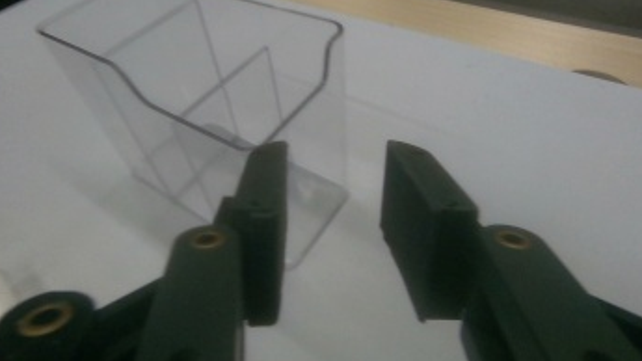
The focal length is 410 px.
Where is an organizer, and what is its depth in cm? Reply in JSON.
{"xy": [205, 71], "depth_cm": 22.6}
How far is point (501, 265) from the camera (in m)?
0.06
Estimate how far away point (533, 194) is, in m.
0.21
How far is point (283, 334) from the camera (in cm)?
17.6
